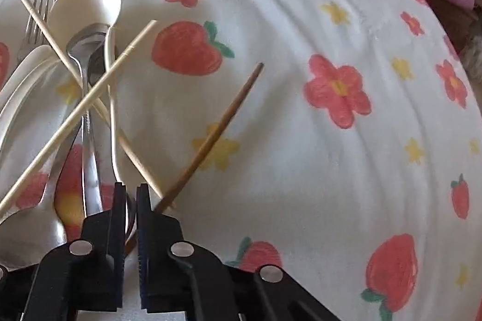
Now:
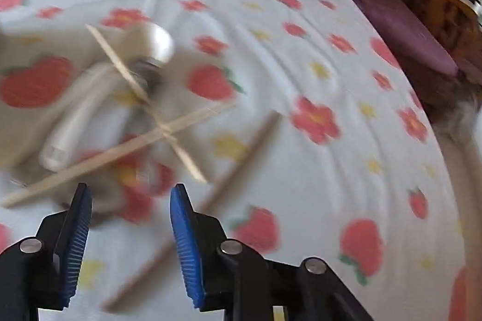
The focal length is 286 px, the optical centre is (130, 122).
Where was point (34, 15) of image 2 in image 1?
out of view
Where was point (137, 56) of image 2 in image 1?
[82, 25]
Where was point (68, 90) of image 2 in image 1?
[2, 89]
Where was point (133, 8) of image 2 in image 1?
out of view
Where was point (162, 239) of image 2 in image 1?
hidden
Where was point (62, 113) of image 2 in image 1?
out of view
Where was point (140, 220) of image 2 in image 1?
hidden
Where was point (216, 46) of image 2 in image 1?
out of view
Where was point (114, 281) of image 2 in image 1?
out of view
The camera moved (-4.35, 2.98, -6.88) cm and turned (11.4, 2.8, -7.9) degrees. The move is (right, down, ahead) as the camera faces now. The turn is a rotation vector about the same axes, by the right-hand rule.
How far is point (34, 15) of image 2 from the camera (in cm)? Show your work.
Same point in image 1: out of view, so can't triangulate
Depth by eye ~ 35.9 cm
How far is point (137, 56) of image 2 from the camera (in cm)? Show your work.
Same point in image 1: (82, 25)
Lens distortion: too large to triangulate
Depth by eye ~ 27.5 cm
